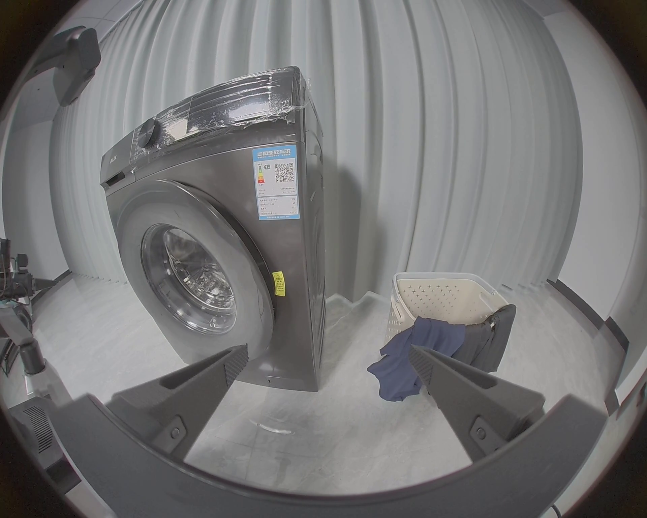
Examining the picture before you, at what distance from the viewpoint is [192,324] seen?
0.40 meters

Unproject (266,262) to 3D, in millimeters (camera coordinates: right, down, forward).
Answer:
(-102, 5, 303)

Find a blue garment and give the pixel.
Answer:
(404, 357)

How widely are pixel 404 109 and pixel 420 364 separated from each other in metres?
0.90

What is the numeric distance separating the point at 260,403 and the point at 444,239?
1153mm

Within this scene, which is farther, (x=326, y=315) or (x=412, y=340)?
(x=326, y=315)

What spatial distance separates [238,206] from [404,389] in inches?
24.83

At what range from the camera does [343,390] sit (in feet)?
1.77

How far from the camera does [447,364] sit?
71 millimetres

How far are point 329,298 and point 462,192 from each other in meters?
0.94

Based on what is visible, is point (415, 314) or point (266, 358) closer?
point (266, 358)

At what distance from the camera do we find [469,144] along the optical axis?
1.995ft

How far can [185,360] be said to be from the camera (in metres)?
0.55

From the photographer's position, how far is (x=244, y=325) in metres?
0.34

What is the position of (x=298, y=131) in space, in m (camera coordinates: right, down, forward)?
(-0.036, -0.180, 0.211)

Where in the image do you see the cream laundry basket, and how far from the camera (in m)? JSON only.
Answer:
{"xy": [445, 296], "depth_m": 0.610}

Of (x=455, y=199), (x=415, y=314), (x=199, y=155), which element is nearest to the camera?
(x=199, y=155)

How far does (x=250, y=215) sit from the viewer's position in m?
0.27

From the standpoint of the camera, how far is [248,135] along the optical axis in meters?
0.21

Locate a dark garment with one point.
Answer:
(488, 337)
